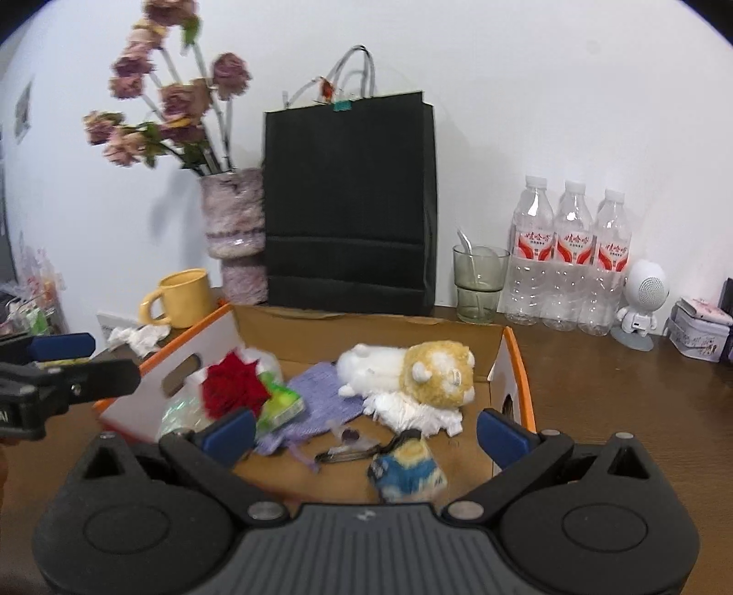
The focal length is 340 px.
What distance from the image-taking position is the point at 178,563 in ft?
0.122

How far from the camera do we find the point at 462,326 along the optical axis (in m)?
0.337

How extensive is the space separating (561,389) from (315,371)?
281mm

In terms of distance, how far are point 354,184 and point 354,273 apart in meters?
0.126

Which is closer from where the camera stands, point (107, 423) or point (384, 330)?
point (107, 423)

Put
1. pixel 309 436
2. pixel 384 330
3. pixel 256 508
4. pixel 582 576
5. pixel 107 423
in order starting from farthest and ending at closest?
pixel 384 330 → pixel 309 436 → pixel 107 423 → pixel 256 508 → pixel 582 576

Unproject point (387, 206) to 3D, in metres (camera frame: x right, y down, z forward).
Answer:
(0.025, -0.158, 0.419)

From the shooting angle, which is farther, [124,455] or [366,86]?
[366,86]

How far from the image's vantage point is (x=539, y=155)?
0.417m

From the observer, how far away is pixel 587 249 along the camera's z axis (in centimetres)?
40.3

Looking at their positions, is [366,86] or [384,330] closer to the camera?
[384,330]

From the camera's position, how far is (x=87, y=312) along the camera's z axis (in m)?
1.067

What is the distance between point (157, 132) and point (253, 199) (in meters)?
0.234

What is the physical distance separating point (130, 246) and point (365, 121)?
0.804 metres

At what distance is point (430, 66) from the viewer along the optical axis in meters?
0.405

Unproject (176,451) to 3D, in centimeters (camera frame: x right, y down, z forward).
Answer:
(-4.8, 3.1, 7.3)

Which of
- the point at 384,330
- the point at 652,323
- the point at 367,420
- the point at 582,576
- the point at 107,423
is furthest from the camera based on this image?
the point at 652,323

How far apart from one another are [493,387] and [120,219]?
1037 millimetres

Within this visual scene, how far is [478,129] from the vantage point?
1.418 ft

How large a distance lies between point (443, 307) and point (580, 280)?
23.2 cm

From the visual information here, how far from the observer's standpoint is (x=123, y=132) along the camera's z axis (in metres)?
0.367

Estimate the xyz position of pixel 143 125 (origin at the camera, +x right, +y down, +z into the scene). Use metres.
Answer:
(-0.385, -0.350, 0.411)

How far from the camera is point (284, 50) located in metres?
0.451
